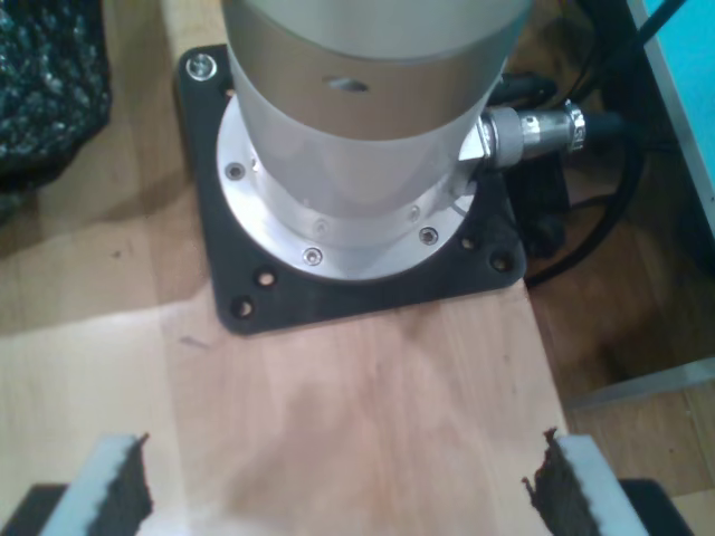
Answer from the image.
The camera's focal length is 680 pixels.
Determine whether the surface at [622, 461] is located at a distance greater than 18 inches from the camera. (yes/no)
Yes.
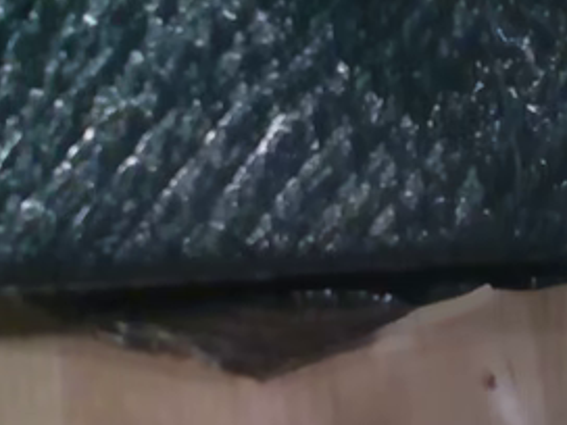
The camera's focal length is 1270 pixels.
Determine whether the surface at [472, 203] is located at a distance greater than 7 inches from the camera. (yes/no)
Yes.
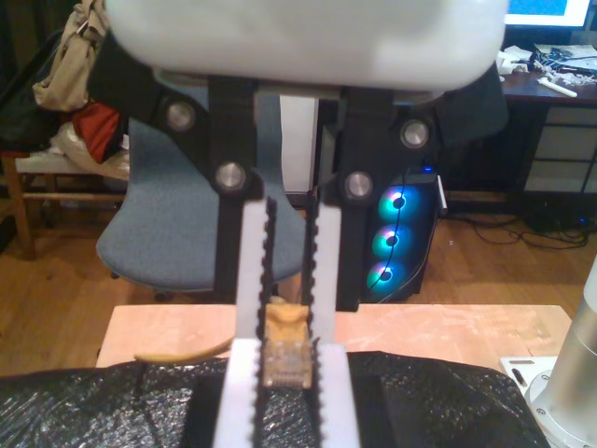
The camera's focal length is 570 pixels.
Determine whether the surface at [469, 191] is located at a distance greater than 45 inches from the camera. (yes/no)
Yes.
